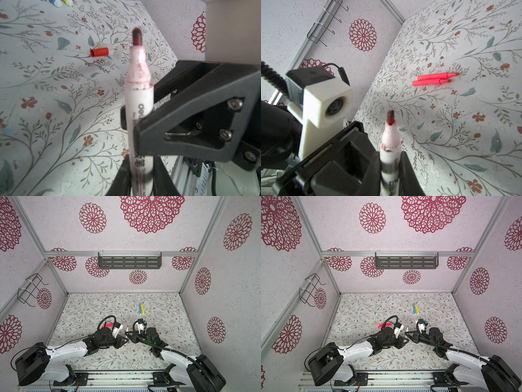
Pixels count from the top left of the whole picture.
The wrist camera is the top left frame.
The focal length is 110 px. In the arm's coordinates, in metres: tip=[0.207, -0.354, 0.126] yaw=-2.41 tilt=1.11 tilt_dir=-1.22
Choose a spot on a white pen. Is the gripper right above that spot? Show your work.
White pen: pixel (138, 95)
Going straight down, the gripper lands at: (142, 160)
Offset right in the picture ~ -0.036 m
Offset up in the picture ~ 0.027 m
Picture right, in the arm's axes = (cos(yaw), sin(yaw)) = (cos(-2.41), sin(-2.41)) = (-0.744, -0.668)
Picture up, in the arm's axes = (-sin(yaw), cos(yaw)) = (0.668, -0.744)
Move = offset right * picture right + offset up * picture up = -0.036 * (-0.744, -0.668) + 0.027 * (0.668, -0.744) = (0.045, 0.004) m
New position = tip + move = (0.207, -0.354) + (0.045, 0.004) = (0.252, -0.350) m
Length of the move = sqrt(0.045**2 + 0.004**2) = 0.045 m
Lined up (within 0.02 m)? 0.045 >= 0.02, so no
